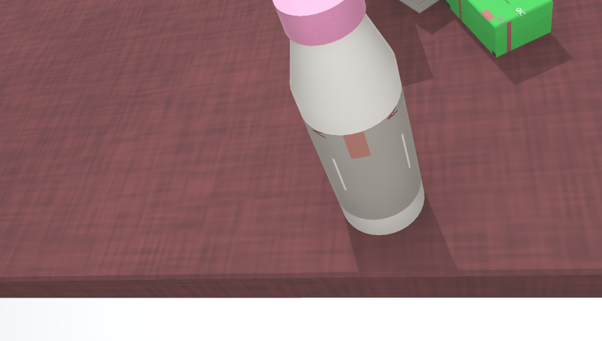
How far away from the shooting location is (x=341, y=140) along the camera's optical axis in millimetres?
223

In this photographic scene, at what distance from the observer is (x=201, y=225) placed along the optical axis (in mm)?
317

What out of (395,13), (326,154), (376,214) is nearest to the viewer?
(326,154)

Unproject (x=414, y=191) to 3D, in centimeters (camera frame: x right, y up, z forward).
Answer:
(5.4, -1.0, 26.7)

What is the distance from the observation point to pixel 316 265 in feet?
0.92

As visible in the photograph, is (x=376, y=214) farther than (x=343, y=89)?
Yes

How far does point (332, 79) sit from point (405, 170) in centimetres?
6.8

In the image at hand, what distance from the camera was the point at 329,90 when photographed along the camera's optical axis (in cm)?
20.5

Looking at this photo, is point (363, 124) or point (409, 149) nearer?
point (363, 124)

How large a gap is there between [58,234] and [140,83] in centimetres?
12.4

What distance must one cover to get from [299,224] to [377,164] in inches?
3.02

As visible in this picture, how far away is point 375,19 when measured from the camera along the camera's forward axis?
0.38 meters

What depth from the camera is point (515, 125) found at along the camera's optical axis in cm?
29.6

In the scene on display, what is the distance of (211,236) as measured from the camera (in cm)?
31.0

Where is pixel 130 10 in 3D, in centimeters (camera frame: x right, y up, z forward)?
(-14.2, 13.3, 47.2)

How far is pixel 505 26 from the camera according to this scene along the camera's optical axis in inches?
12.24

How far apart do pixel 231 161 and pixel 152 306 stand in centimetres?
99.8

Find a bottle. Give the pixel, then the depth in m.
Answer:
(354, 111), 0.210 m
